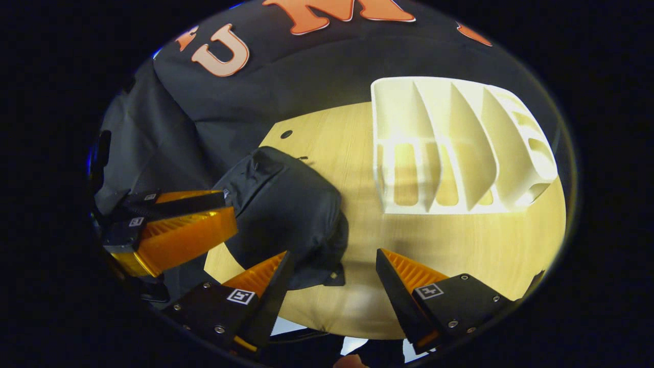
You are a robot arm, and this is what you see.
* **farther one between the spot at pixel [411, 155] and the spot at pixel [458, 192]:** the spot at pixel [411, 155]
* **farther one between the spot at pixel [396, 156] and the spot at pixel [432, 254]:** the spot at pixel [396, 156]
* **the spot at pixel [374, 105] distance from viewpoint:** 227 millimetres
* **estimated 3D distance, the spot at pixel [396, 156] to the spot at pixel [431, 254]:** 244 millimetres
